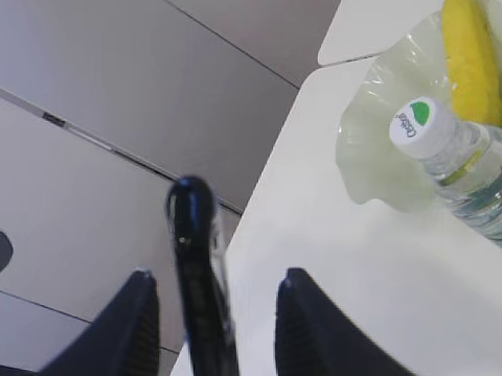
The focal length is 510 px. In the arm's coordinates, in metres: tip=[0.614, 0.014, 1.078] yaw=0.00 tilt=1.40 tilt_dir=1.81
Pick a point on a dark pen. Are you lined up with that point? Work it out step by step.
Dark pen: pixel (200, 300)
Where the gripper would land if lowered vertically: right of the image
Offset right in the image ≈ 0.012 m (measured in the arm's xy plane; from this camera angle, the point appears left of the landing spot)
Offset up in the image ≈ -0.017 m
Image right, in the arm's axes = (cos(yaw), sin(yaw)) = (cos(0.00), sin(0.00)) = (1.000, 0.000)
Image up, in the arm's axes = (-sin(yaw), cos(yaw)) = (0.000, 1.000)
Move = offset right × image right + offset up × image up = 0.012 × (1.000, 0.000) + (-0.017) × (0.000, 1.000) = (0.012, -0.017) m
New position = tip + move = (0.614, 0.014) + (0.012, -0.017) = (0.626, -0.003) m
Distance to move = √(0.012² + (-0.017)²) = 0.021 m
Lined up (within 0.02 m)? 0.021 ≥ 0.02, so no
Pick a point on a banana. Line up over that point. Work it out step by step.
Banana: pixel (472, 55)
Where the gripper would land if lowered vertically: right of the image
Offset right in the image ≈ 0.045 m (measured in the arm's xy plane; from this camera angle, the point appears left of the landing spot)
Offset up in the image ≈ 0.340 m
Image right, in the arm's axes = (cos(yaw), sin(yaw)) = (cos(0.00), sin(0.00)) = (1.000, 0.000)
Image up, in the arm's axes = (-sin(yaw), cos(yaw)) = (0.000, 1.000)
Move = offset right × image right + offset up × image up = 0.045 × (1.000, 0.000) + 0.340 × (0.000, 1.000) = (0.045, 0.340) m
New position = tip + move = (0.614, 0.014) + (0.045, 0.340) = (0.659, 0.354) m
Distance to move = √(0.045² + 0.340²) = 0.343 m
Lined up to begin with (within 0.02 m)? 0.343 ≥ 0.02, so no
